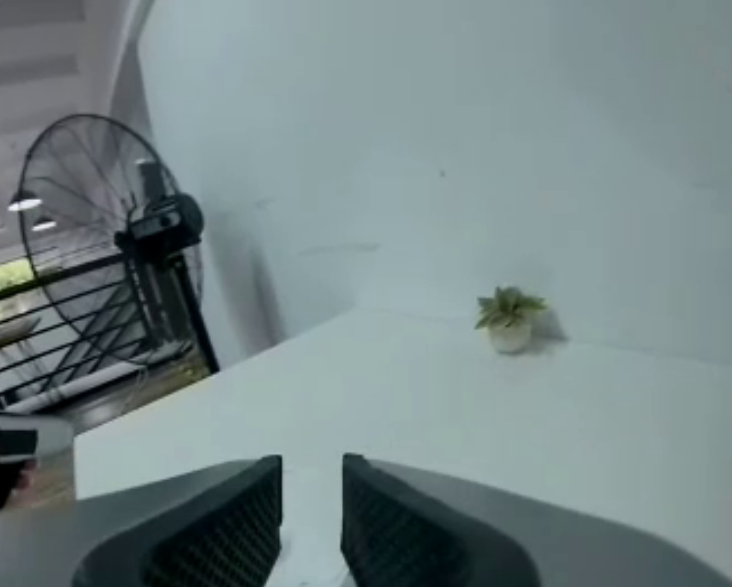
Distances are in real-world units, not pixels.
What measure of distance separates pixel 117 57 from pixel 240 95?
1426mm

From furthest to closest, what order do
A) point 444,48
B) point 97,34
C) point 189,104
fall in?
point 97,34 > point 189,104 > point 444,48

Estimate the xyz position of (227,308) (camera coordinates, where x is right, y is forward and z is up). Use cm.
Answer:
(-58.0, 134.6, -6.3)

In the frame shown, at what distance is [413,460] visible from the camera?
29.6 centimetres

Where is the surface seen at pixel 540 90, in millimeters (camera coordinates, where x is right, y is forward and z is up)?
(220, 366, 244)

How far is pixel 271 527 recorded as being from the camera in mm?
94

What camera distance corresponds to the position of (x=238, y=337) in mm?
1351

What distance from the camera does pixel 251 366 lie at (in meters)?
0.536

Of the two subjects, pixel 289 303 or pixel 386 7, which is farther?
pixel 289 303

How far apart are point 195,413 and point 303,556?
1.008 ft

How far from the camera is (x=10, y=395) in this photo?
166.8 cm

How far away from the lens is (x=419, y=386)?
0.412 metres

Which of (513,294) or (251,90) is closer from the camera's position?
(513,294)

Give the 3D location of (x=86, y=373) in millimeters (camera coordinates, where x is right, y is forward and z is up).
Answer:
(-2240, 2164, -664)

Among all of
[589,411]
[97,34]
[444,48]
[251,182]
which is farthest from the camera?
[97,34]

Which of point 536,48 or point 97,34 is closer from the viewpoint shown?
point 536,48

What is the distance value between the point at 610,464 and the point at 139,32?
212.8 centimetres

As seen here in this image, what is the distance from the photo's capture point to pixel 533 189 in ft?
1.372

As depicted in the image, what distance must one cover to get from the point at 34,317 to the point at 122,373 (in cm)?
81.1

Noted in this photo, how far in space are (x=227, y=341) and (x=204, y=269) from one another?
1.159 feet

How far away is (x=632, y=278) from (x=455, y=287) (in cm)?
25.7

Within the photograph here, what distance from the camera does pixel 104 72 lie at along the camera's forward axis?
173.5cm

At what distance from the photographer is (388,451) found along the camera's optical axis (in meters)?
0.313
